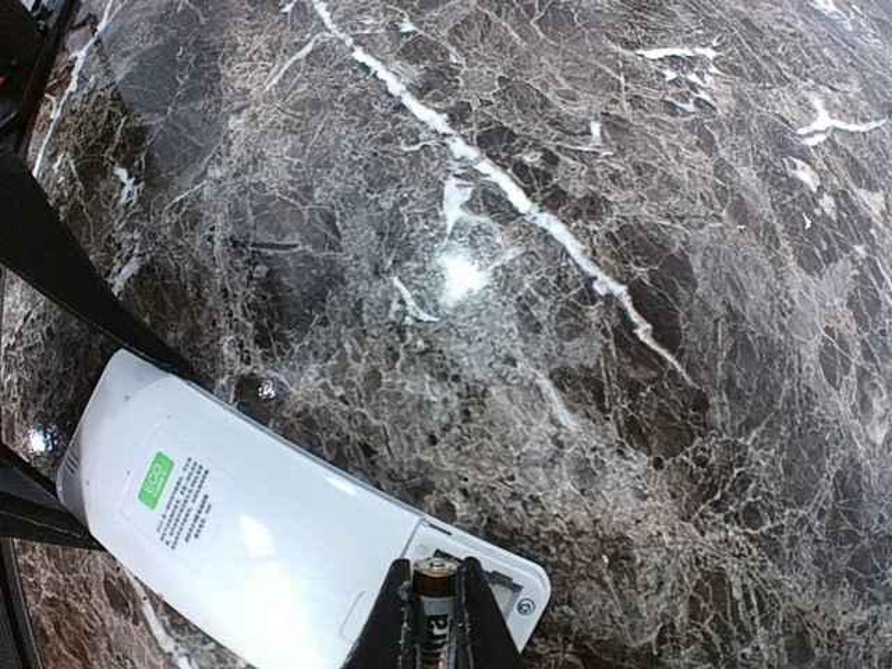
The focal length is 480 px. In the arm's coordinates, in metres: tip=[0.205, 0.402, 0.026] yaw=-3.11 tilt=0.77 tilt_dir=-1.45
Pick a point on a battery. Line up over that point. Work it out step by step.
Battery: pixel (435, 572)
Spot straight below the gripper: (434, 577)
Error right in the image ≈ 0.001 m
Error up in the image ≈ 0.004 m
Image right, in the arm's axes = (cos(yaw), sin(yaw)) = (cos(-3.11), sin(-3.11)) = (-1.000, -0.032)
Image up, in the arm's axes = (-sin(yaw), cos(yaw)) = (0.032, -1.000)
Move = error right * image right + error up * image up = 0.001 * (-1.000, -0.032) + 0.004 * (0.032, -1.000) = (-0.001, -0.004) m
Goal = tip + move = (0.205, 0.402) + (-0.001, -0.004) = (0.204, 0.398) m
Distance to move = sqrt((-0.001)^2 + (-0.004)^2) = 0.004 m
Lined up to begin with (within 0.02 m)? 0.004 < 0.02, so yes
